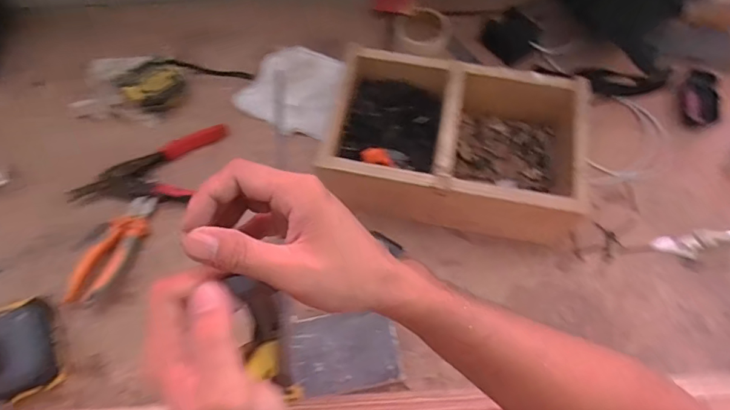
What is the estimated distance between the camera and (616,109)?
0.742 m

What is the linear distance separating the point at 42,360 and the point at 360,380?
1.280ft

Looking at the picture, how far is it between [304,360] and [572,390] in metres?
0.360

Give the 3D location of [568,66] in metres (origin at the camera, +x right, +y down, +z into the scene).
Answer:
(0.340, -0.231, 0.772)

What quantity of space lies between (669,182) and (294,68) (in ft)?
2.017

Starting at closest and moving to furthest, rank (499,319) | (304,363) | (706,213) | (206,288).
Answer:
(206,288) < (499,319) < (304,363) < (706,213)

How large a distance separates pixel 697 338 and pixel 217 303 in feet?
2.082

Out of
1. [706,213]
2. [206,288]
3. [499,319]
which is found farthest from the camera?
[706,213]

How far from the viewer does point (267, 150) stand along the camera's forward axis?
730mm

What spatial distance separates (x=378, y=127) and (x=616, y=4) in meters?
0.453

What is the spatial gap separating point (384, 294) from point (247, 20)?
26.91 inches

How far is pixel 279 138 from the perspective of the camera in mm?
735

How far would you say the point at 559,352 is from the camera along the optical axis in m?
0.310

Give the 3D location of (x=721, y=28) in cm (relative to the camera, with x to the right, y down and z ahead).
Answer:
(62.7, -31.0, 81.5)

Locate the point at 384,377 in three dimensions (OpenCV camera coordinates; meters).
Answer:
(0.023, 0.213, 0.569)

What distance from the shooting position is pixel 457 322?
0.978 feet

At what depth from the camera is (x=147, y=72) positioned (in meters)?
0.732

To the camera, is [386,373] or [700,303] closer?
[386,373]

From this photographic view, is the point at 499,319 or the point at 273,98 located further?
the point at 273,98

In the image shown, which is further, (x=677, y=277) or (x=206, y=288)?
(x=677, y=277)

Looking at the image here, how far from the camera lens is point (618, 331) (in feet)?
1.988

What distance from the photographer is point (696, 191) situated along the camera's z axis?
70.8 cm

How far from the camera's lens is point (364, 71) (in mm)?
688
